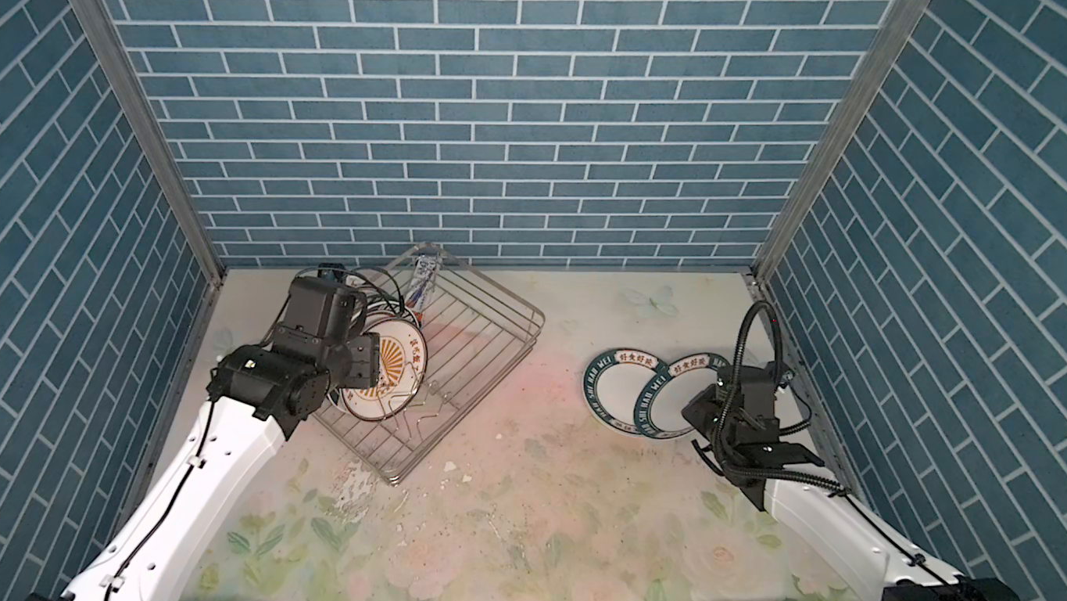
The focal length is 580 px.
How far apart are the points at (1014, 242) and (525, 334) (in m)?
0.681
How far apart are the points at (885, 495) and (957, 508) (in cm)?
14.2
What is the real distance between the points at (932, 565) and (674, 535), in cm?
44.1
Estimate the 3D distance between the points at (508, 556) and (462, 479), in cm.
14.0
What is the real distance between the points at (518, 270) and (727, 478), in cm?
68.4
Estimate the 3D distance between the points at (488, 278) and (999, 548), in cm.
80.3
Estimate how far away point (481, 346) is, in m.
1.081
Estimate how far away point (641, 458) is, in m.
0.962
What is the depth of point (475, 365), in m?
1.052
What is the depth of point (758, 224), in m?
1.192
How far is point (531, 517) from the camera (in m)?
0.896
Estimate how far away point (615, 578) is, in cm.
84.2
